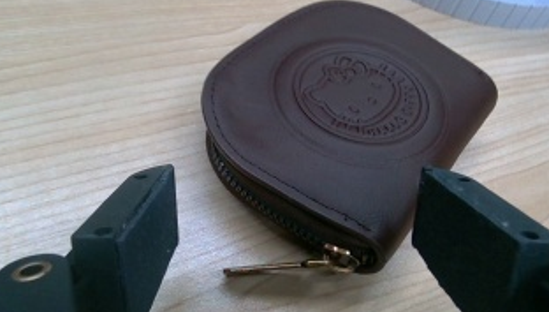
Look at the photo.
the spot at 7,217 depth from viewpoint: 0.118 m
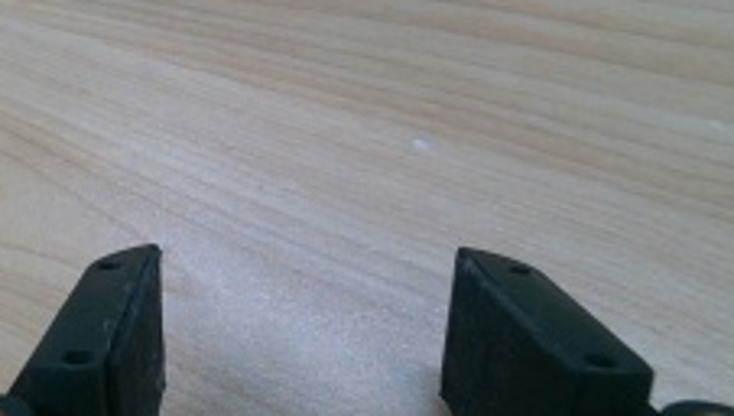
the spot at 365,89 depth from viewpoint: 0.153 m
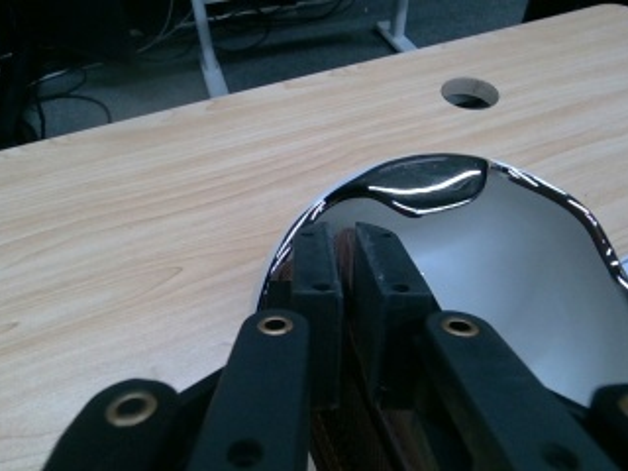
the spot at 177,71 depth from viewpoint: 1.666 m
